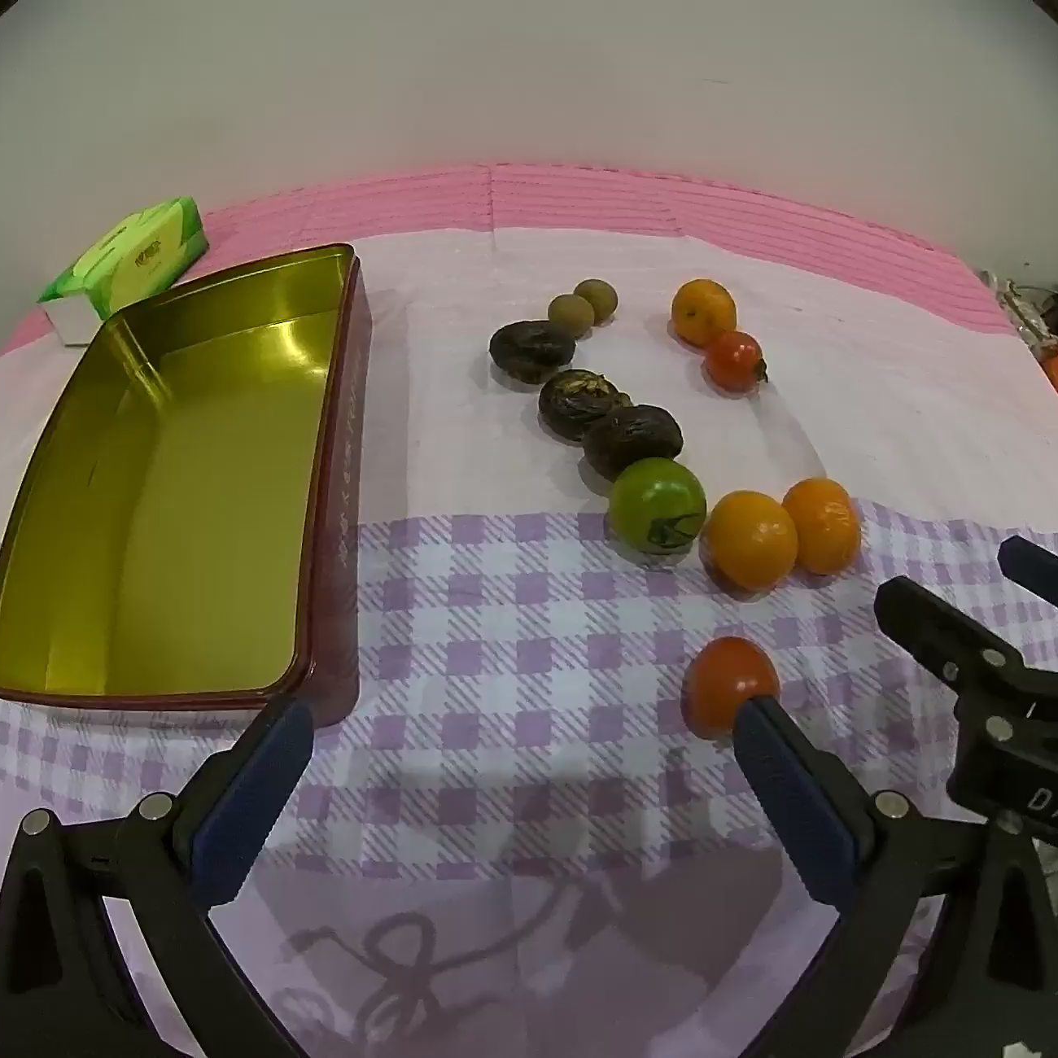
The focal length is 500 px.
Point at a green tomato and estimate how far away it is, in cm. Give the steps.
Position in the image: (658, 501)
Edges: (609, 505), (706, 505)
Apparent size = 706 - 609 = 97 px
Actual size: about 3.6 cm
Distance = focal length * actual size / apparent size = 500 * 3.6 / 97 = 18.6 cm
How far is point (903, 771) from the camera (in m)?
0.143
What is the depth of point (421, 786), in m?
0.155
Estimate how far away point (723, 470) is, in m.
0.219
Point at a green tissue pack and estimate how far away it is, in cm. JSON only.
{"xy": [139, 259], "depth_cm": 25.3}
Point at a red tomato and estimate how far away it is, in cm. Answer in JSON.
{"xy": [736, 365], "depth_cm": 22.7}
